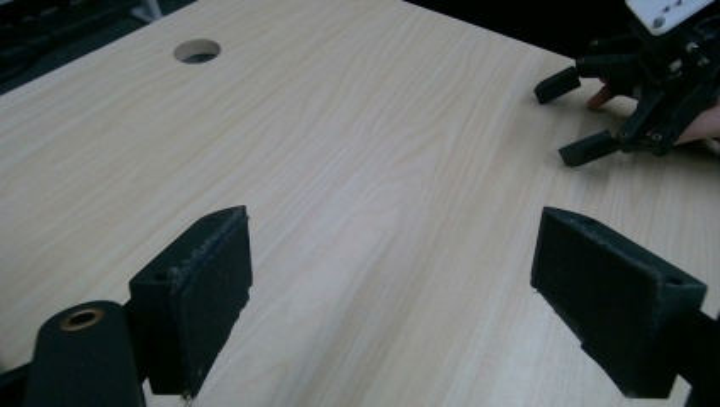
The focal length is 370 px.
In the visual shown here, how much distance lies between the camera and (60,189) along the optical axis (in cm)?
28.1

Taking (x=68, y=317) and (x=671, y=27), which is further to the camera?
(x=671, y=27)

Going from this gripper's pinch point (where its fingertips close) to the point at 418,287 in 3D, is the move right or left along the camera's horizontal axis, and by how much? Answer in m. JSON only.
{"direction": "right", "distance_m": 0.030}

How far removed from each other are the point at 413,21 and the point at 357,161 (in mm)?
258

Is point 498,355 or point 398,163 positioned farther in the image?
point 398,163

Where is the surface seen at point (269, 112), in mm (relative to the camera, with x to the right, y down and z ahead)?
(-86, -86, 348)

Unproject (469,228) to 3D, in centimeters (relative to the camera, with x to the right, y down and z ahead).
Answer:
(8.5, 1.9, 28.5)

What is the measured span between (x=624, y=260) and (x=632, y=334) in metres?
0.014

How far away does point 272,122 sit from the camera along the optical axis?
33.9cm

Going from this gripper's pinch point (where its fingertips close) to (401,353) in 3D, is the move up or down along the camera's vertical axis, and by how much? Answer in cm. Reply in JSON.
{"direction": "down", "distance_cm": 8.5}

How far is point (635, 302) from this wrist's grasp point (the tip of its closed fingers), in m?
0.063

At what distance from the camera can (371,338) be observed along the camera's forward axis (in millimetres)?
230

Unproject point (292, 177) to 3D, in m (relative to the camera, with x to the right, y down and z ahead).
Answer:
(-0.055, -0.022, 0.303)

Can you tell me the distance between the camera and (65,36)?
5.105 ft

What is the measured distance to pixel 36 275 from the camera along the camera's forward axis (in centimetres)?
23.9

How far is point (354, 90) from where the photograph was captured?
376 mm

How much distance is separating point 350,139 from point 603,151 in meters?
0.215

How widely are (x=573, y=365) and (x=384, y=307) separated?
0.402 ft

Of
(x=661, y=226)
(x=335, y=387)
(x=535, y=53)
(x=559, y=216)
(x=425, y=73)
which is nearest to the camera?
(x=559, y=216)

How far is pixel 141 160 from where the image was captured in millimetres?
304

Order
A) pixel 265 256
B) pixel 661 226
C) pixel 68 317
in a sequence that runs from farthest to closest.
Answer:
1. pixel 661 226
2. pixel 265 256
3. pixel 68 317

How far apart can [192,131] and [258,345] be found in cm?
20.3

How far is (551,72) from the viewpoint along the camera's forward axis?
1.382 feet

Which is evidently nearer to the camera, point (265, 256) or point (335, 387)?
point (335, 387)

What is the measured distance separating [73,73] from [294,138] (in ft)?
0.793

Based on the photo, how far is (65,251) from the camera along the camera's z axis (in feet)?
0.822

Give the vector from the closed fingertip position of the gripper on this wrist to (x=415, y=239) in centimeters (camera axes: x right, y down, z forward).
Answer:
(3.1, 1.9, 16.2)
